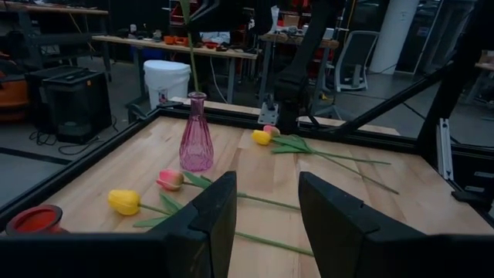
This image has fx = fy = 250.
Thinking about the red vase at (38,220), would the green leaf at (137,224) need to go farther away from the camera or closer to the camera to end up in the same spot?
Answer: closer
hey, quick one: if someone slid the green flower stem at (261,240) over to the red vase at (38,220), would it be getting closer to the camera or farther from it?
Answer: closer
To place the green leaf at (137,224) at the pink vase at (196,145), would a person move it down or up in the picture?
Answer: up
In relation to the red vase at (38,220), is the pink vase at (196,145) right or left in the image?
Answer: right
